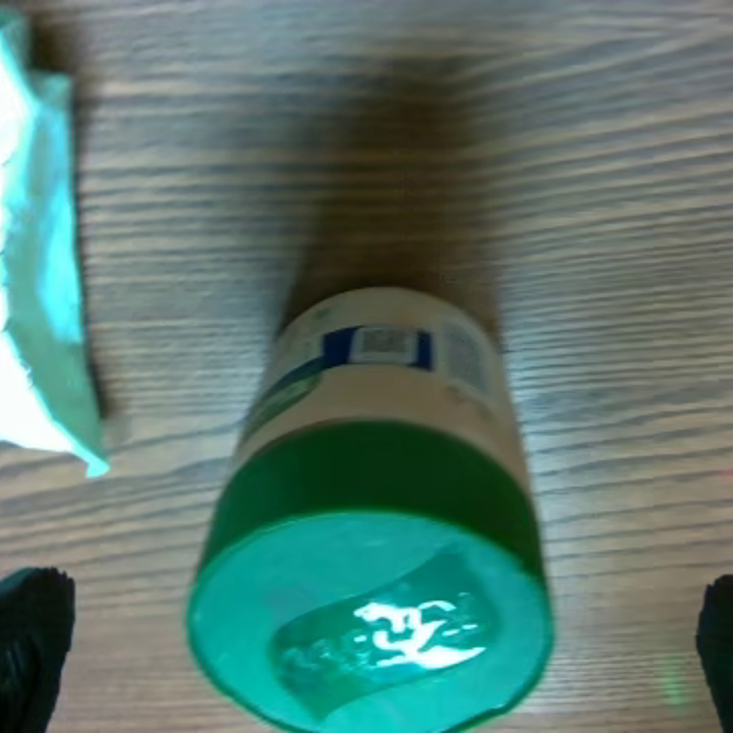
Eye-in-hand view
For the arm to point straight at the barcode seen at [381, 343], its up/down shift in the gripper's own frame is 0.6 inches up.
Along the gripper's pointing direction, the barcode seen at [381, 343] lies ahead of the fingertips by 2.3 inches.
